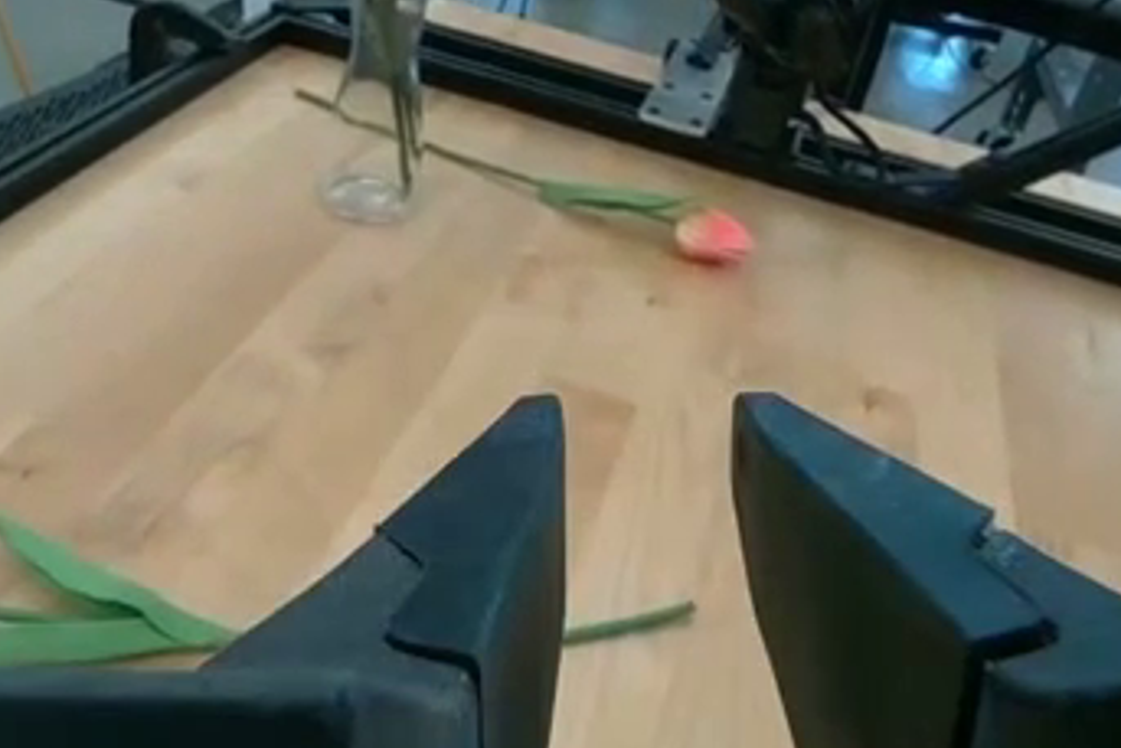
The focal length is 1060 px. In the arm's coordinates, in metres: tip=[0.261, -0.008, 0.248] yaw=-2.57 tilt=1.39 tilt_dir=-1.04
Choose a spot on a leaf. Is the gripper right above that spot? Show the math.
Leaf: pixel (60, 566)
Where the gripper would land: below the picture
Gap right in the picture ≈ -0.141 m
Gap up in the picture ≈ 0.191 m
Picture right, in the arm's axes = (cos(yaw), sin(yaw)) = (cos(-2.57), sin(-2.57)) = (-0.841, -0.541)
Picture up, in the arm's axes = (-sin(yaw), cos(yaw)) = (0.541, -0.841)
Move = gap right × picture right + gap up × picture up = -0.141 × (-0.841, -0.541) + 0.191 × (0.541, -0.841) = (0.222, -0.084) m
New position = tip + move = (0.261, -0.008) + (0.222, -0.084) = (0.483, -0.092) m
Distance to move = √(0.222² + (-0.084)²) = 0.237 m
Lined up (within 0.02 m)? 0.237 ≥ 0.02, so no
